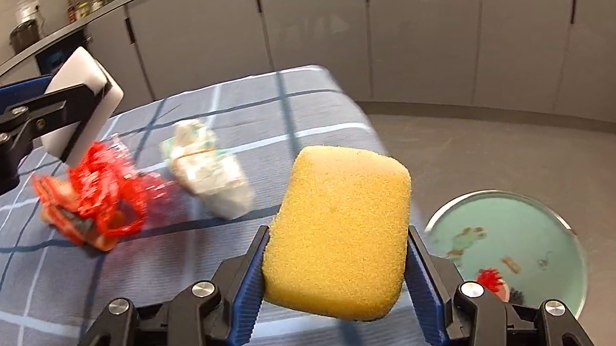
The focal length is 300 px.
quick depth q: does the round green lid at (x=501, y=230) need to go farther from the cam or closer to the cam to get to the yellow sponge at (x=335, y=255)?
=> closer
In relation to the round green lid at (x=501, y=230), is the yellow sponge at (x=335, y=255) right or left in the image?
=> left
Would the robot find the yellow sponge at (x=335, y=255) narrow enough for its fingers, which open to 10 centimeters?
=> yes
